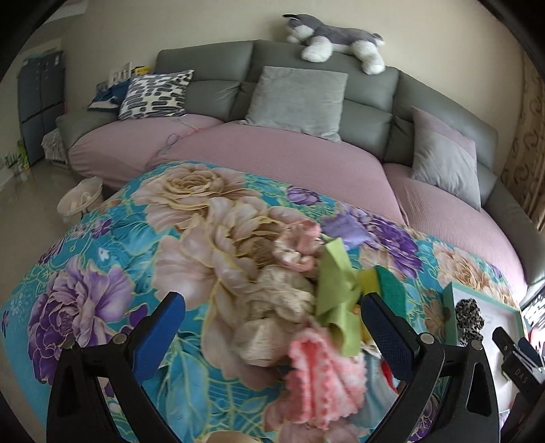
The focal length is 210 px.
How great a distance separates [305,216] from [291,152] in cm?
30.1

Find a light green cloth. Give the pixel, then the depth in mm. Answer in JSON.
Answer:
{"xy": [337, 290], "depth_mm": 188}

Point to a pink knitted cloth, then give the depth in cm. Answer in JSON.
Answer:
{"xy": [324, 371], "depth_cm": 13.0}

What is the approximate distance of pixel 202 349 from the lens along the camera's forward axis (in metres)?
0.180

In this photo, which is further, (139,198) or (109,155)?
(109,155)

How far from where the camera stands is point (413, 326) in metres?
0.217

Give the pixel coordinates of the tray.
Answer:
[450, 307]

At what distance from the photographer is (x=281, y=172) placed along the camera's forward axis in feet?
1.576

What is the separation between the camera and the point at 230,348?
18.9cm

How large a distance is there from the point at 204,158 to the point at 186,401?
51.0cm

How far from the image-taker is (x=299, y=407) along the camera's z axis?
4.65 inches

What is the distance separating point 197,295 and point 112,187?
740 mm

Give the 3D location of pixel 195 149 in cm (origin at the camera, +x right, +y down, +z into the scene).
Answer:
(-21.9, -24.5, 54.0)

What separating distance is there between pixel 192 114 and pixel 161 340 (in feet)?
3.729

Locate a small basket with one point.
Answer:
(80, 201)

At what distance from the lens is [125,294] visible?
0.201 m

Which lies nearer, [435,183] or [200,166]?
[200,166]

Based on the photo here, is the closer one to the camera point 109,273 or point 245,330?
point 245,330

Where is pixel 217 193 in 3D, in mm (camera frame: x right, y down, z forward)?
(-98, -76, 369)

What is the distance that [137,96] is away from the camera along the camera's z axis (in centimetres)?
74.5

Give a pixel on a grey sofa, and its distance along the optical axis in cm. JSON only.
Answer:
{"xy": [284, 56], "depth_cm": 76.5}

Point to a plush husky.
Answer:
[337, 41]

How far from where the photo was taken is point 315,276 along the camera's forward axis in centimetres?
22.3
